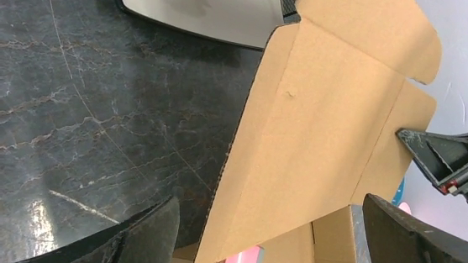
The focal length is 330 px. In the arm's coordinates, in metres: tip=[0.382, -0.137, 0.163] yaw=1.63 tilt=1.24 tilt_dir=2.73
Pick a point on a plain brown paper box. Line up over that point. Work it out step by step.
Plain brown paper box: at (314, 147)
Spot straight below the gripper: (105, 198)
Error right in the image ≈ 0.111 m
Error up in the image ≈ 0.041 m
Image right, in the arm's axes = (cos(yaw), sin(yaw)) = (cos(1.63), sin(1.63)) = (-0.059, 0.998)
Image up, in the arm's axes = (-sin(yaw), cos(yaw)) = (-0.998, -0.059)
Move = error right × image right + error up × image up = 0.111 × (-0.059, 0.998) + 0.041 × (-0.998, -0.059) = (-0.047, 0.108) m
Goal = tip + move = (0.382, -0.137) + (-0.047, 0.108) = (0.335, -0.029) m
Distance to move = √((-0.047)² + 0.108²) = 0.118 m
Lined up to begin with (within 0.02 m)? 0.118 ≥ 0.02, so no
